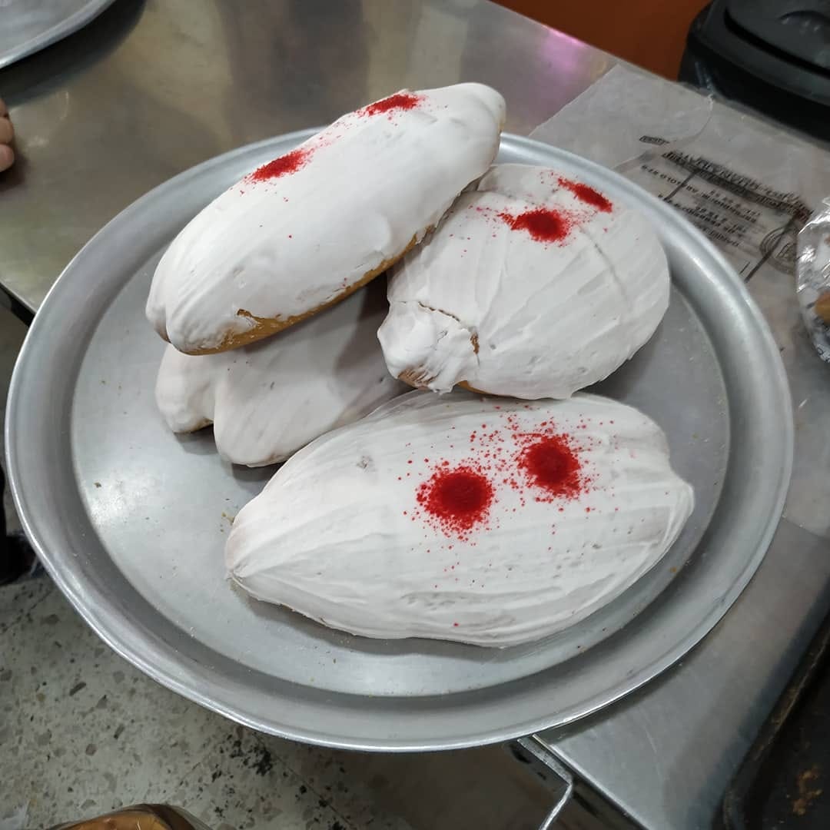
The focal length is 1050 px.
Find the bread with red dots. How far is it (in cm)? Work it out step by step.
Position in the image: (465, 517)
Endpoints: (226, 550), (691, 487)
Apparent size = sqrt((691 - 226)**2 + (550 - 487)**2) = 469 px
Physical size ~ 22.8 cm
Distance = focal length * physical size / apparent size = 1050 * 22.8 / 469 = 51.0 cm
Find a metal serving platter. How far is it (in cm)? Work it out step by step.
Position in the image: (284, 660)
Endpoints: (11, 486), (778, 515)
Apparent size = sqrt((778 - 11)**2 + (515 - 486)**2) = 768 px
Physical size ~ 41.4 cm
Distance = focal length * physical size / apparent size = 1050 * 41.4 / 768 = 56.6 cm
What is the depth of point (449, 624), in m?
0.505
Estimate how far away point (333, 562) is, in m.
0.499
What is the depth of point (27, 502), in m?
0.561
